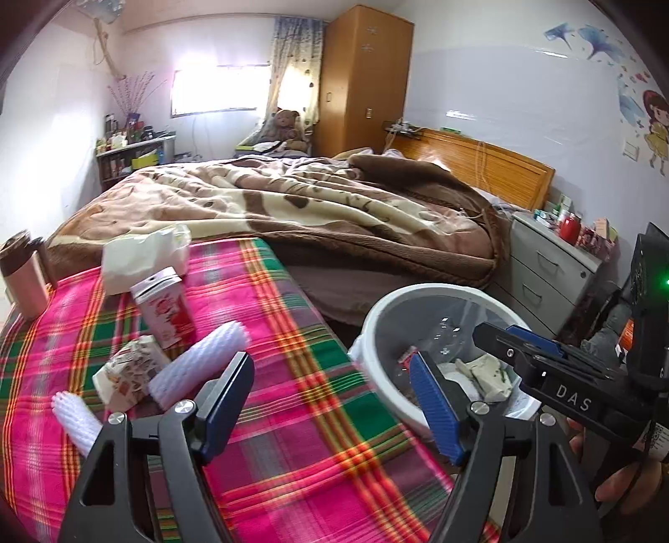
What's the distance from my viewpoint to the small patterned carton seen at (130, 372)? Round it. approx. 17 centimeters
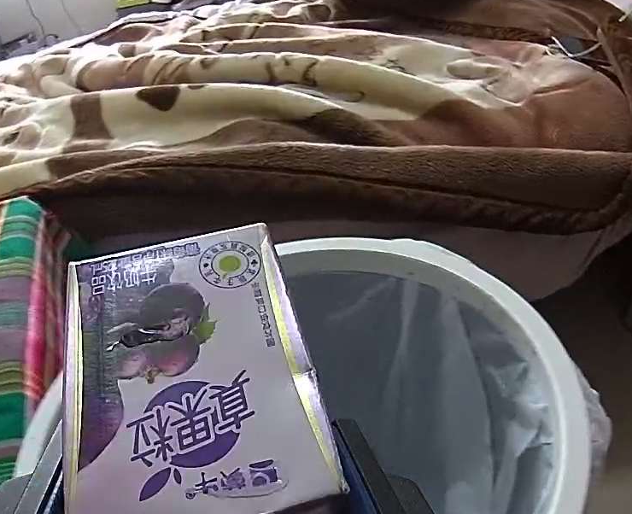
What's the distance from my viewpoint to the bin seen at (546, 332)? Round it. approx. 21 centimeters
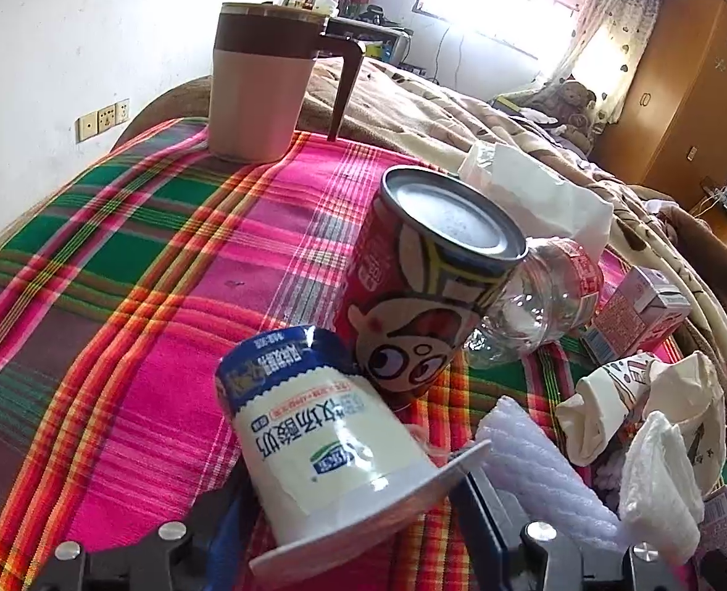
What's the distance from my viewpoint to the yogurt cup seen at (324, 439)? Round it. approx. 8 centimeters
